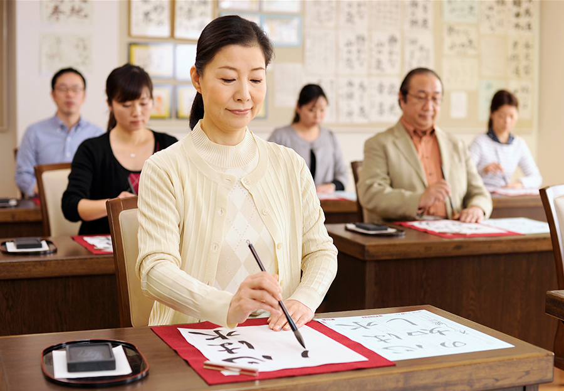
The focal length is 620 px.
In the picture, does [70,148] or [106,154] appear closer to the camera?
[106,154]

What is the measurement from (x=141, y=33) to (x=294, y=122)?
1.47 meters

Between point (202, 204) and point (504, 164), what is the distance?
412cm

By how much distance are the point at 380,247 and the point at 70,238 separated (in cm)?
115

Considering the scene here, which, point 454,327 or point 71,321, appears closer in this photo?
point 454,327

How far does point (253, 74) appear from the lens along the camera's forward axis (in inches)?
52.6

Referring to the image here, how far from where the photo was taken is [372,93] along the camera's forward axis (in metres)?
5.60

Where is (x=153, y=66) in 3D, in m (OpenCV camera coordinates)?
(-1.04, -1.04, 5.04)

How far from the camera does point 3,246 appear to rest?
6.99ft

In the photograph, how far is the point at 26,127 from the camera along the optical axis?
4.77 m

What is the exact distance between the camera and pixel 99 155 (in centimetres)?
260

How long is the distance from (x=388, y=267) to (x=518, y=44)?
4.56 meters

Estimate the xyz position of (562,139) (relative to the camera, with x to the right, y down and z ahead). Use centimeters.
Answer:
(268, -54, 591)

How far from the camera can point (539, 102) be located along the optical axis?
241 inches

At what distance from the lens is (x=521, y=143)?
5051mm

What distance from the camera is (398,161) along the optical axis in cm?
297

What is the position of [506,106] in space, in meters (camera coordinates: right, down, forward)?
(1.75, -0.69, 4.82)

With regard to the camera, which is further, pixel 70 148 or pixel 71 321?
pixel 70 148

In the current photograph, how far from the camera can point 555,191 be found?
201cm

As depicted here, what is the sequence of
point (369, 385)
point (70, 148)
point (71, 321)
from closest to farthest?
point (369, 385) → point (71, 321) → point (70, 148)

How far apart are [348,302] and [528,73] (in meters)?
4.55

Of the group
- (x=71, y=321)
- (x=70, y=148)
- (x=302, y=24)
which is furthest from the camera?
(x=302, y=24)

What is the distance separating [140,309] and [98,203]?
3.17 ft
